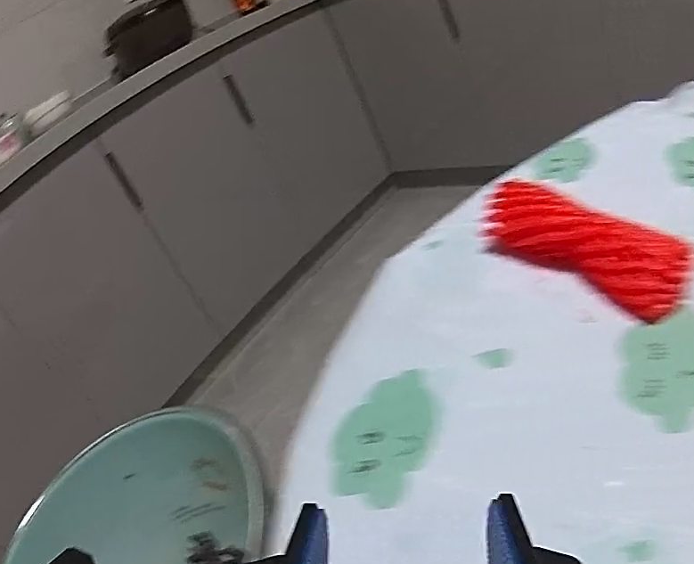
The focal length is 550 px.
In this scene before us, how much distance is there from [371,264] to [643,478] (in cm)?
144.3

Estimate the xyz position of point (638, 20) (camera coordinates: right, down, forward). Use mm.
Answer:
(657, -655, 1074)

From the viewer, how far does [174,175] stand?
1.29m

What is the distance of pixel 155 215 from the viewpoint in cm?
126.0

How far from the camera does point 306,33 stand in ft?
5.09

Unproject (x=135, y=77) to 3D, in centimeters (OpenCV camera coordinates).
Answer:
(-49.4, -49.0, 116.5)

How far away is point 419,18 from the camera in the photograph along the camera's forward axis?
1433 millimetres

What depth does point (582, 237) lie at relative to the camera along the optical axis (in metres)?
0.24

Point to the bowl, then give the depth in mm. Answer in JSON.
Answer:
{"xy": [142, 497], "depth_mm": 347}

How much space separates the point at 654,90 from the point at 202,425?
132.3 cm

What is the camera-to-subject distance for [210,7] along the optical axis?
75.04 inches

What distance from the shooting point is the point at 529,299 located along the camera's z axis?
0.25 meters

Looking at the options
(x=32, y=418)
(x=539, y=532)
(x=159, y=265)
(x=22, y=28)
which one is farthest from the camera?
(x=22, y=28)

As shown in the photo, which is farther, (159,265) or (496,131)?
(496,131)

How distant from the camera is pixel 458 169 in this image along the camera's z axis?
1718mm

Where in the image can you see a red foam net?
(587, 248)

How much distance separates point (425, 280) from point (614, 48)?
1.21 metres

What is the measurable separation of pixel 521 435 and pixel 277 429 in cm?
106.3

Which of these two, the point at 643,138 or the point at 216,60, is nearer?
the point at 643,138
